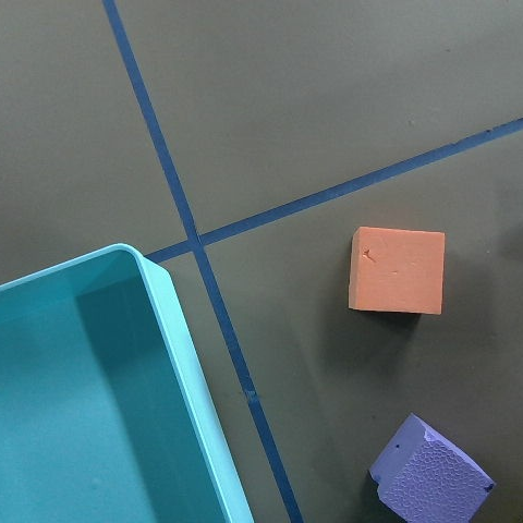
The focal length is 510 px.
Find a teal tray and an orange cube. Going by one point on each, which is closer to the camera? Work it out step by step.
Teal tray: at (86, 422), depth ≈ 41.2 cm
Orange cube: at (396, 275), depth ≈ 36.5 cm
Comparison: 36.5 < 41.2
Closer to the camera: orange cube
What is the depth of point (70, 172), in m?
0.42
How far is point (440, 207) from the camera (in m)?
0.43
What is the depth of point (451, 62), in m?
0.43
